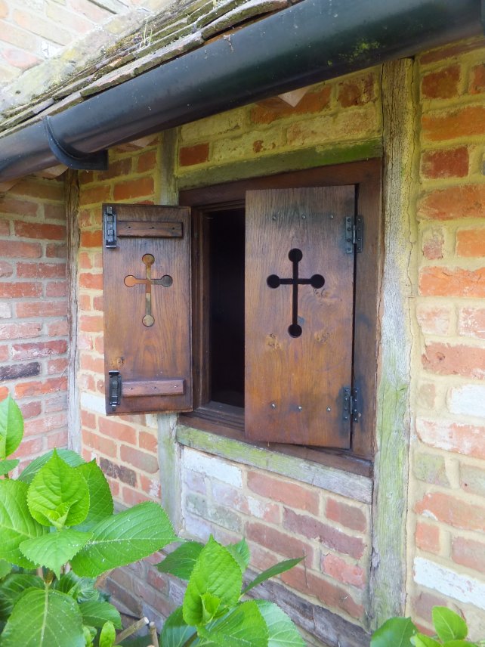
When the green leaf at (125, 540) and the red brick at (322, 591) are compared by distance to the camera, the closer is the green leaf.
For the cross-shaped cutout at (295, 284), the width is 11.2 centimetres.
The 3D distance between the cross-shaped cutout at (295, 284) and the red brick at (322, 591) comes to 65.1 centimetres.
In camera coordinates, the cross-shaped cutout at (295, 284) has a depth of 117.4 centimetres.
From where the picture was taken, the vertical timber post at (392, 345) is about 108.4 centimetres away.
